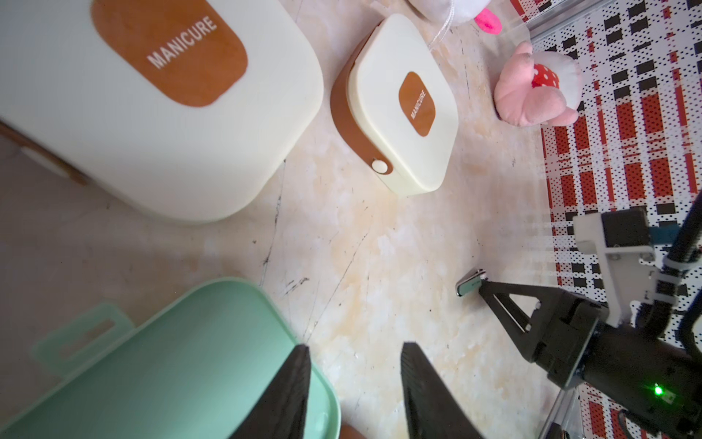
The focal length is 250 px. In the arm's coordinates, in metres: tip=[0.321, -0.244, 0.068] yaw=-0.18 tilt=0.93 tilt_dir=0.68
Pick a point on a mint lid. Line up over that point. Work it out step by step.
Mint lid: pixel (170, 361)
Going straight down, the gripper lands at: (290, 330)
Error right in the image ~ -0.052 m
Error up in the image ~ -0.002 m
Image right, in the arm's axes = (cos(yaw), sin(yaw)) = (cos(-0.18), sin(-0.18)) = (0.984, -0.179)
Image up, in the arm's axes = (-sin(yaw), cos(yaw)) = (0.179, 0.984)
Move = error right * image right + error up * image up = -0.052 * (0.984, -0.179) + (-0.002) * (0.179, 0.984) = (-0.052, 0.007) m
Target = tip + move = (0.321, -0.244) + (-0.052, 0.007) = (0.269, -0.237) m
Length of the move = sqrt((-0.052)**2 + 0.007**2) = 0.052 m
Lined up before the move (within 0.02 m)? 0.052 >= 0.02, so no
